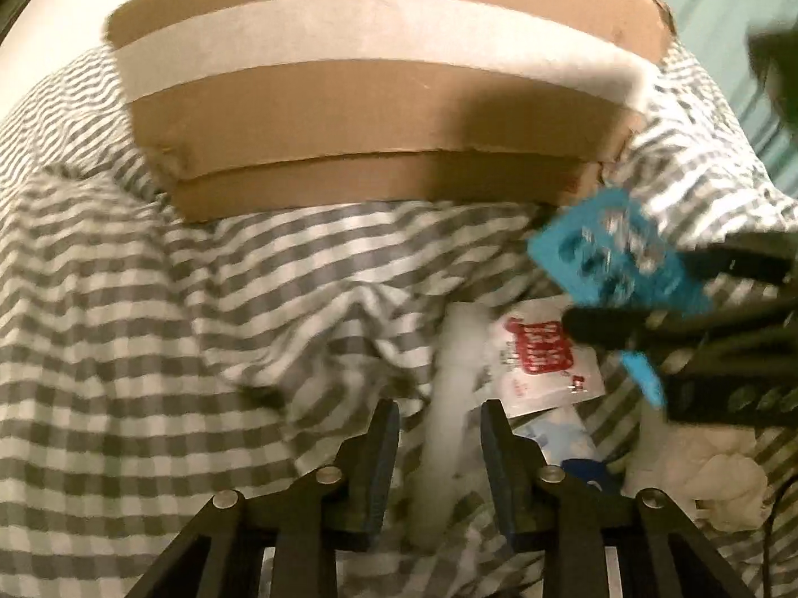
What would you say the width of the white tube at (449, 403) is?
2.3 cm
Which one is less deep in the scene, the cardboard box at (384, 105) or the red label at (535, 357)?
the cardboard box
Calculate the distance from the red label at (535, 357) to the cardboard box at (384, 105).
16.0 cm
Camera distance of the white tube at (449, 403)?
18.5 cm
